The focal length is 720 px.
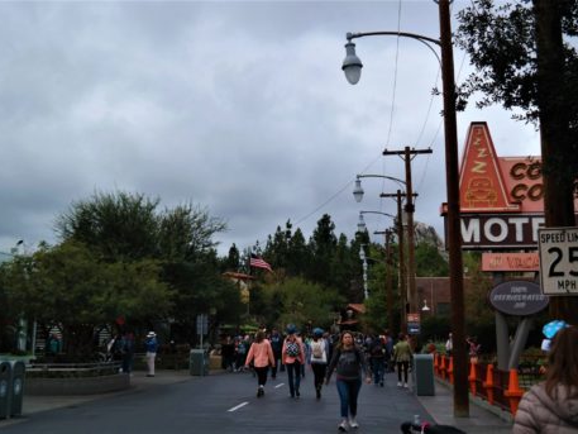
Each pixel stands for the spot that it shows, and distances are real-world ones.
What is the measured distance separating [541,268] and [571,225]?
1.24 m

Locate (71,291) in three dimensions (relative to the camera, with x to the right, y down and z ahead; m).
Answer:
(-5.73, 1.97, 19.10)

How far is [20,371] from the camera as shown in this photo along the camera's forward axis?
14.3 metres

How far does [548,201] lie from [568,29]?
7.58 feet

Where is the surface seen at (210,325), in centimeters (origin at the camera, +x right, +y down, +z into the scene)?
(-454, 631, 4193)

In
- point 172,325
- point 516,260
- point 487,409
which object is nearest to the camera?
point 487,409

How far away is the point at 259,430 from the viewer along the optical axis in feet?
38.0

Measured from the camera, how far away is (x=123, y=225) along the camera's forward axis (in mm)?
31741

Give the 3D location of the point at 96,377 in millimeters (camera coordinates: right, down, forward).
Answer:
(-5200, 4346, 19607)

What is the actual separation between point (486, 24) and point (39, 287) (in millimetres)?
13813

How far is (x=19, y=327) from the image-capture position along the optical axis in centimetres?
2337

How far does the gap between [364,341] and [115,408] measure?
47.6ft

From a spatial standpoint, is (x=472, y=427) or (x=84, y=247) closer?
(x=472, y=427)

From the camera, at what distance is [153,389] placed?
2153 centimetres

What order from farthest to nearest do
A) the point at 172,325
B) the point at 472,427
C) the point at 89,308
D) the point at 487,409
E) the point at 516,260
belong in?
the point at 172,325, the point at 516,260, the point at 89,308, the point at 487,409, the point at 472,427

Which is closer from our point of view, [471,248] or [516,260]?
[471,248]

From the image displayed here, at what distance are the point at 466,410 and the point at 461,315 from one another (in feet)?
5.78

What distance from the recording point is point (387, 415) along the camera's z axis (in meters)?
14.3

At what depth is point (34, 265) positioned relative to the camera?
20317 mm

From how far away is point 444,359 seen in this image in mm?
25003

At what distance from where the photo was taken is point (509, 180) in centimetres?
2283

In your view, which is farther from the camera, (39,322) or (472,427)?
(39,322)

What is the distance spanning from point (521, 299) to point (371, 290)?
209 feet
